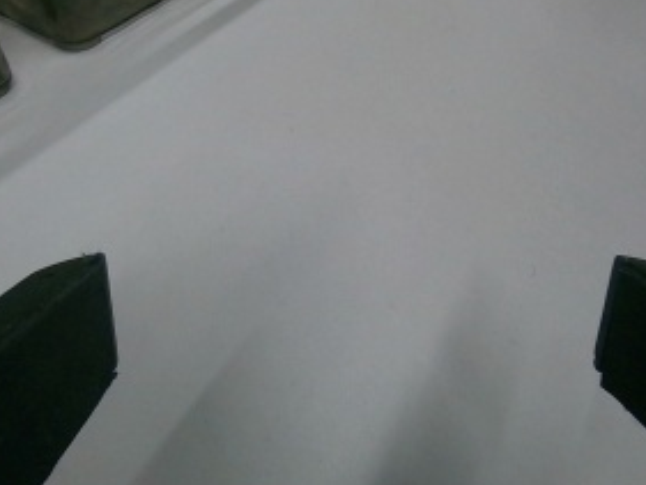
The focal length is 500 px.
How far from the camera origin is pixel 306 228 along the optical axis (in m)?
0.157

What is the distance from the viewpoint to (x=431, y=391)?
13.0cm

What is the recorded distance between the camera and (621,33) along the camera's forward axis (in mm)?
253

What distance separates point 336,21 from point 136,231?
14.2cm

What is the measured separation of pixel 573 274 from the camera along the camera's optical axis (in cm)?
15.9

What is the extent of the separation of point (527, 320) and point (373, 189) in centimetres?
6.3

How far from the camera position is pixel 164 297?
13.6cm

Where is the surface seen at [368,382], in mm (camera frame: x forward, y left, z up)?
(129, -12, -36)

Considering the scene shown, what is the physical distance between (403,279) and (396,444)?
1.89 inches

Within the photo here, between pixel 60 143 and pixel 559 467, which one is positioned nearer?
pixel 559 467

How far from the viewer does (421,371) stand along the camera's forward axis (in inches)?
5.25

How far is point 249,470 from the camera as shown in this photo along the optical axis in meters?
0.114

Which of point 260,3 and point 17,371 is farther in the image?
point 260,3

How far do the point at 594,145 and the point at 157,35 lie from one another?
18.3 centimetres

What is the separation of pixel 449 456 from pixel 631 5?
27.2 centimetres

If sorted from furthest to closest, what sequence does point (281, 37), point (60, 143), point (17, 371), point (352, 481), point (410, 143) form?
point (281, 37) → point (410, 143) → point (60, 143) → point (352, 481) → point (17, 371)

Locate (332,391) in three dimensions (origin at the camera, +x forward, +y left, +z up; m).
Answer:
(0.127, -0.002, -0.038)

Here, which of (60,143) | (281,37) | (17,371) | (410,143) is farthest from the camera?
(281,37)

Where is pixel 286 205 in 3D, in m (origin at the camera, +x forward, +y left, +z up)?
(0.161, 0.012, 0.012)

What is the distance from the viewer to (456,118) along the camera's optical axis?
7.80 inches

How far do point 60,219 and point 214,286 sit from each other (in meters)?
0.052

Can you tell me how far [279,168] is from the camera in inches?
6.71

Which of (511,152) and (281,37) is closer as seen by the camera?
(511,152)
